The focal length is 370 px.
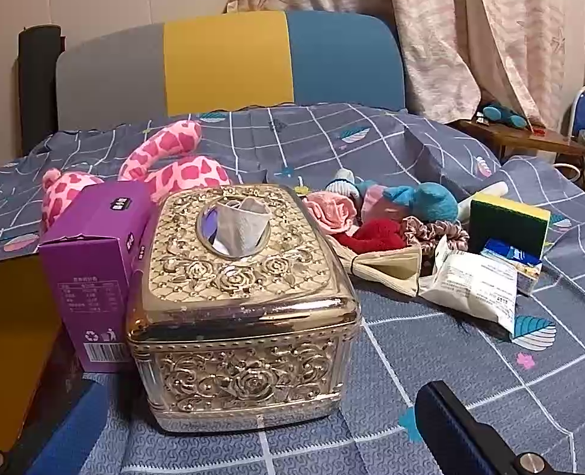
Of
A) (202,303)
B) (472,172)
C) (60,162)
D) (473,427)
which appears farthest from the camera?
(60,162)

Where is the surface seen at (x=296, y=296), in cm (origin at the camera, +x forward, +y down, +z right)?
(17.6, 2.8, 0.2)

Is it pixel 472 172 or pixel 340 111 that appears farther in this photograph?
pixel 340 111

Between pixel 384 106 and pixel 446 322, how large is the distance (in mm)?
969

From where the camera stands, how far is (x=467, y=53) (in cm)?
113.9

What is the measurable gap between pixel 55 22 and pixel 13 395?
1.400 meters

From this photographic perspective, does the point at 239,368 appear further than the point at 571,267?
No

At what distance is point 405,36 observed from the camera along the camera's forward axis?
104.6 centimetres

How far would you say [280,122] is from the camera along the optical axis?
0.909 metres

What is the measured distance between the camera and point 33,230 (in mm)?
471

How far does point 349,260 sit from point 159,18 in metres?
1.230

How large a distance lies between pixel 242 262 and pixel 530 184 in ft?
2.029

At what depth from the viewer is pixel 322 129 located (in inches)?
33.00

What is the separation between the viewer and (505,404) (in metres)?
0.222

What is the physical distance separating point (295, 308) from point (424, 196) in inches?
11.27

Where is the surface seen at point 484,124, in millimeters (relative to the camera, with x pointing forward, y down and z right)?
(1064, -382, 635)

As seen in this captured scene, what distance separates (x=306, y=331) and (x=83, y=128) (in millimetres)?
1122

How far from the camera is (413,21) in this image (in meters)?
1.025

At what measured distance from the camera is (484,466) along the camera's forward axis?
0.206 ft

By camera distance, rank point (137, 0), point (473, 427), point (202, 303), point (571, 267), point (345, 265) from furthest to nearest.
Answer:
point (137, 0) → point (571, 267) → point (345, 265) → point (202, 303) → point (473, 427)

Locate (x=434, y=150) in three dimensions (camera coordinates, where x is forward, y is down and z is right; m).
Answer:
(0.636, -0.164, 0.262)

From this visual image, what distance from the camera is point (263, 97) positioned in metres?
1.048

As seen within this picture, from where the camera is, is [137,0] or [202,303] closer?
[202,303]
